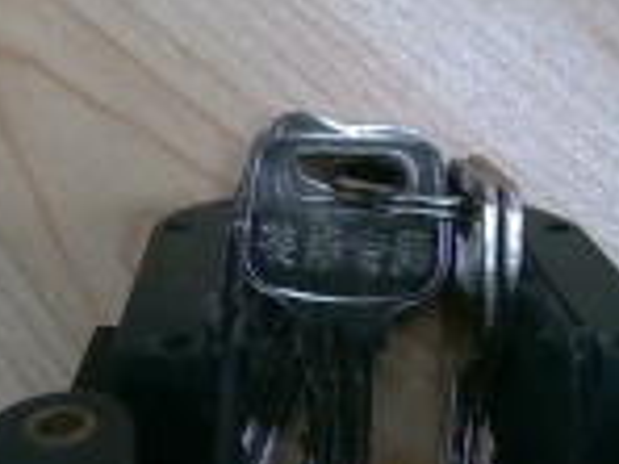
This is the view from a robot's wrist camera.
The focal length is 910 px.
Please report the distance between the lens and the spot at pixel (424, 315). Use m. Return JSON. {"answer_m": 0.097}
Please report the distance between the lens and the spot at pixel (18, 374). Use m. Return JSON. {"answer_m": 0.111}
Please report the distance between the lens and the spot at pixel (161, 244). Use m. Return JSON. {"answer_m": 0.086}
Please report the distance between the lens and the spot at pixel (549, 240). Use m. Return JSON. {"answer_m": 0.088}
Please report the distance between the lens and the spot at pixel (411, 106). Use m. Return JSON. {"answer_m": 0.113}
